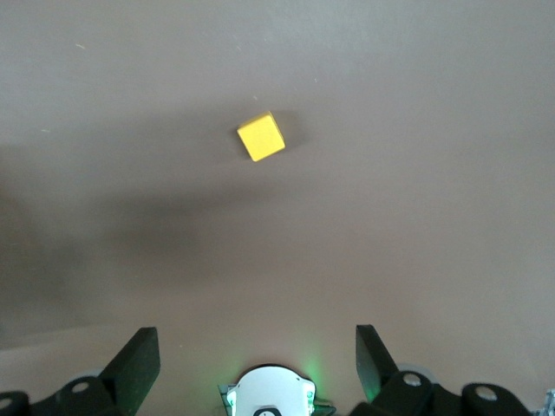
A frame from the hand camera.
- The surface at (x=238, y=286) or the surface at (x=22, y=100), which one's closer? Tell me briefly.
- The surface at (x=22, y=100) is closest.
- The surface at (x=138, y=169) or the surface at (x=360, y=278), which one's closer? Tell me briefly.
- The surface at (x=138, y=169) is closest.
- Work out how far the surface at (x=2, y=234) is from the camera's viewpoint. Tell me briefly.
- That's 567 mm.
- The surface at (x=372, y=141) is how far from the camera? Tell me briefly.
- It's 513 mm away.
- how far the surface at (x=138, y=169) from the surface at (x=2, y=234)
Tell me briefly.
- Straight line: 276 mm.
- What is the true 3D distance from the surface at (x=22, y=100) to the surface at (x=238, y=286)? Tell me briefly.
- It's about 443 mm.
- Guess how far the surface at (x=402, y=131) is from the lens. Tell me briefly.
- It's roughly 507 mm from the lens.
